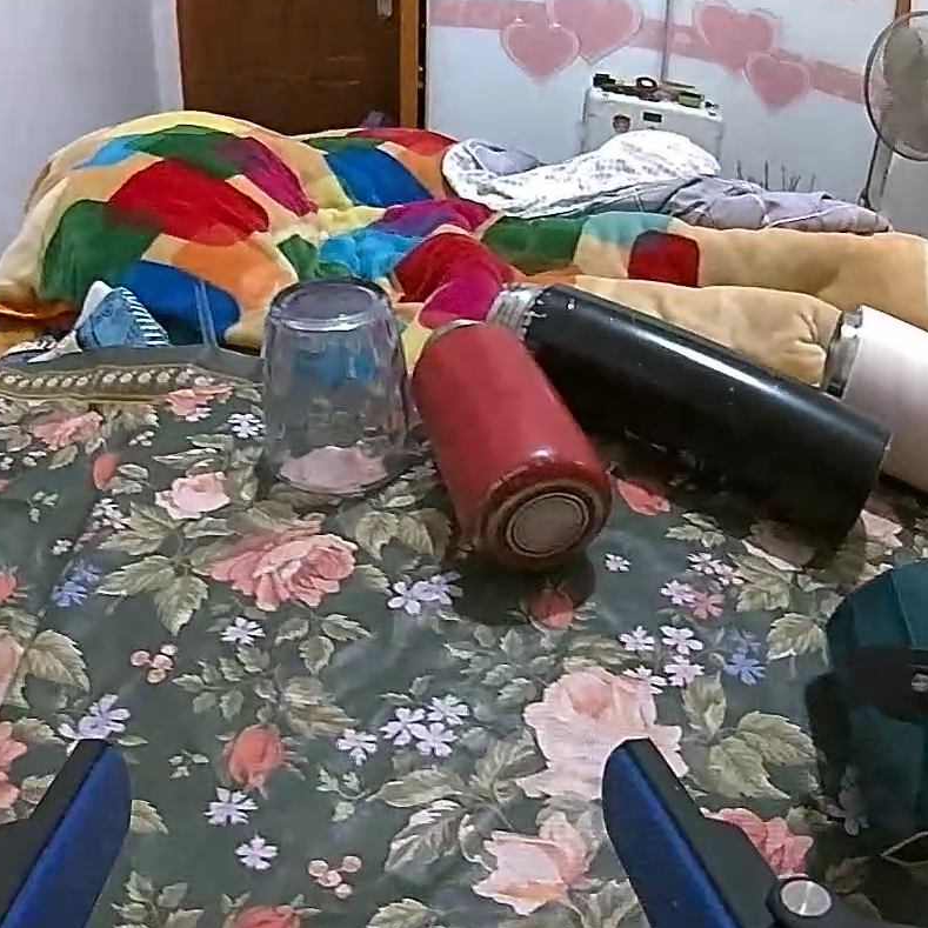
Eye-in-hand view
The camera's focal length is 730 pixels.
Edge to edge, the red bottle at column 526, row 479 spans 0.06 m.
